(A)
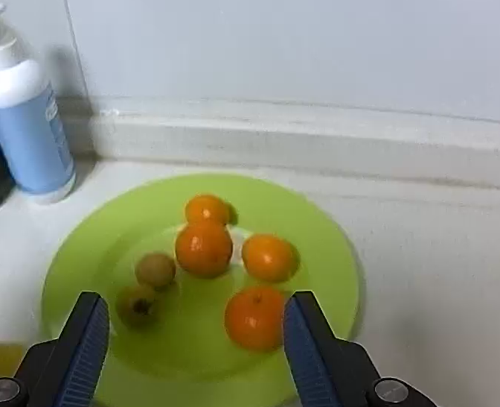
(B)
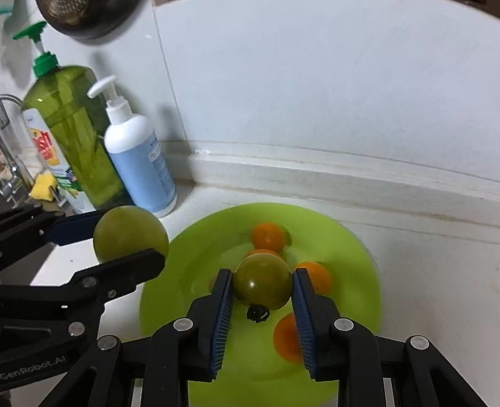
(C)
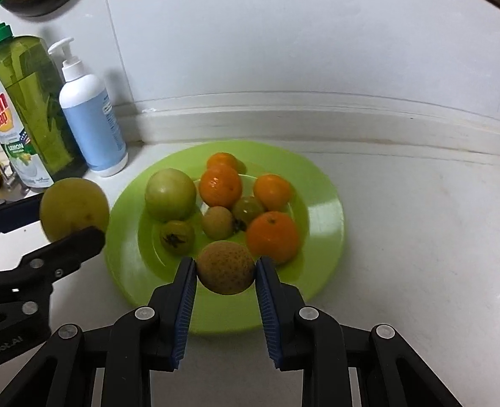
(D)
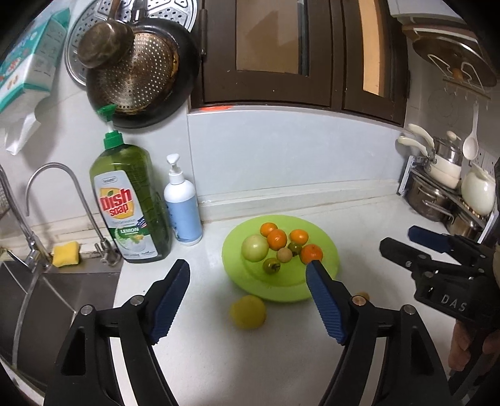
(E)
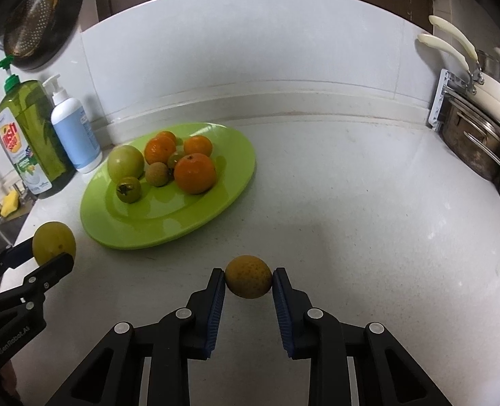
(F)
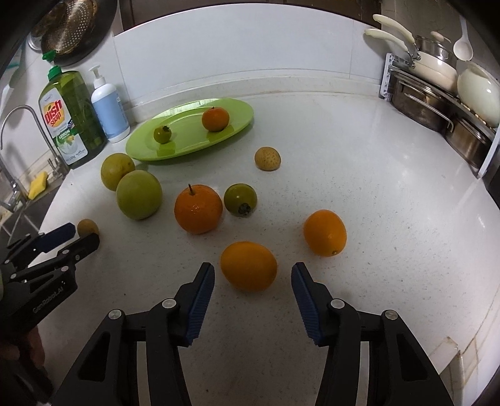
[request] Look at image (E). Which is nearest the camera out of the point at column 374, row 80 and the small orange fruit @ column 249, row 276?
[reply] The small orange fruit @ column 249, row 276
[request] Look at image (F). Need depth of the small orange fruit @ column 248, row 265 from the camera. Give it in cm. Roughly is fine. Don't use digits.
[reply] Eleven centimetres
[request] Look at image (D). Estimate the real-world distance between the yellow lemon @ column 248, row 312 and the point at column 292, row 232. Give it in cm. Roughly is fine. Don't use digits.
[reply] Twenty centimetres
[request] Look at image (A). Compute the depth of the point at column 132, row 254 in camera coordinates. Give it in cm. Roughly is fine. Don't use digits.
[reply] Thirty-four centimetres
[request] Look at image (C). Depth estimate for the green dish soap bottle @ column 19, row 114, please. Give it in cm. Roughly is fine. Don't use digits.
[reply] Twenty centimetres
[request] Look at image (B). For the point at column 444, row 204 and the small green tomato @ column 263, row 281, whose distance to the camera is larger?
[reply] The point at column 444, row 204
